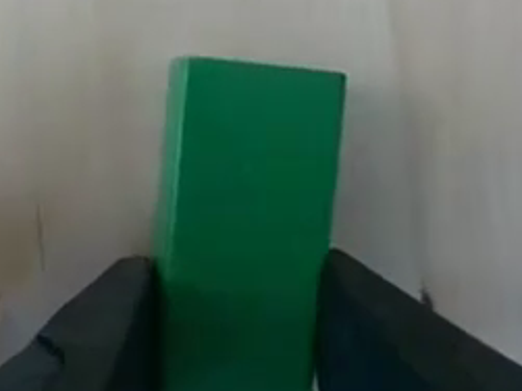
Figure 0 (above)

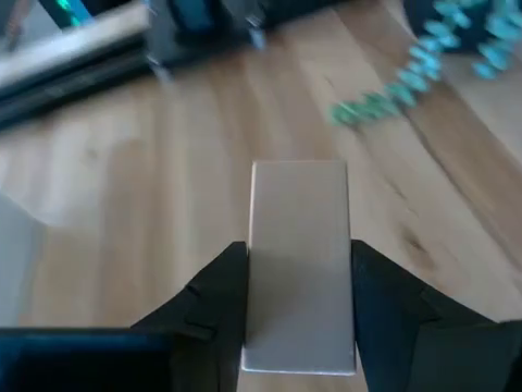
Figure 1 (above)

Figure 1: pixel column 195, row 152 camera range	11.7 in
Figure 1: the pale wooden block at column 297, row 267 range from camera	3.7 in
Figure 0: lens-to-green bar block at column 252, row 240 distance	3.8 in
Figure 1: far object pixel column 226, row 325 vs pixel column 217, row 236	pixel column 217, row 236
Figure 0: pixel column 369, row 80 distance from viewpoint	4.2 in
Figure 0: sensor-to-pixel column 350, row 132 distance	4.2 in
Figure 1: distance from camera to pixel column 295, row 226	3.9 in
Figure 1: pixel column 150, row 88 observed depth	14.5 in
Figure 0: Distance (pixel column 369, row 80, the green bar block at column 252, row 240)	1.3 in
